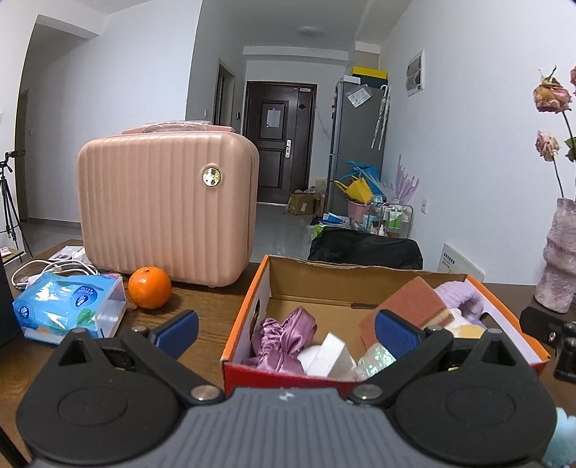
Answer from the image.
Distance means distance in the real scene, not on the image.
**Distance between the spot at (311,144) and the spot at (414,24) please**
9.4 feet

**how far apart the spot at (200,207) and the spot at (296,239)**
9.3 feet

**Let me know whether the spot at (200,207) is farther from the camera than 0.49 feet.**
yes

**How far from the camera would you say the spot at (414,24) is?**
5.5 feet

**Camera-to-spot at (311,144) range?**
14.6 feet

